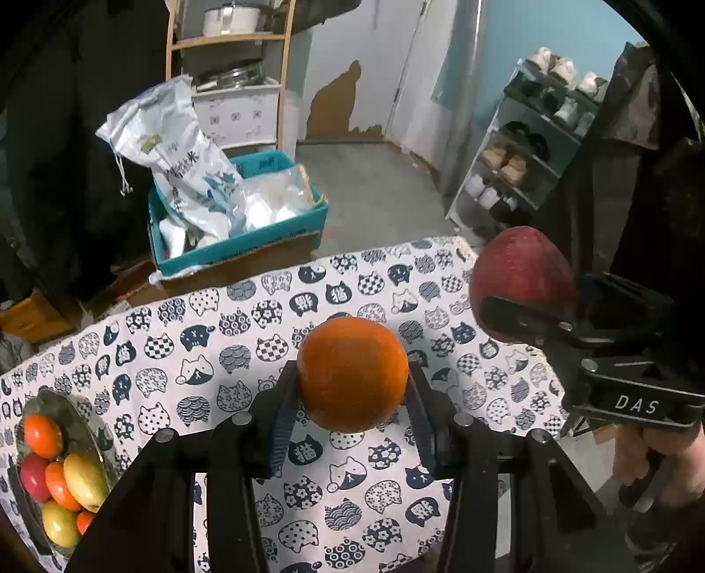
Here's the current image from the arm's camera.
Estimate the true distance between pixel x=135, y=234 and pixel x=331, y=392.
0.667m.
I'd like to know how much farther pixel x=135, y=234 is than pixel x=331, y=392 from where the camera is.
0.391m.
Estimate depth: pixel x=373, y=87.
1.307m.
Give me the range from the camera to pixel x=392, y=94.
1.390m.
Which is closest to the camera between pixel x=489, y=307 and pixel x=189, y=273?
Pixel x=489, y=307.
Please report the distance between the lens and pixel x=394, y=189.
1.320m.
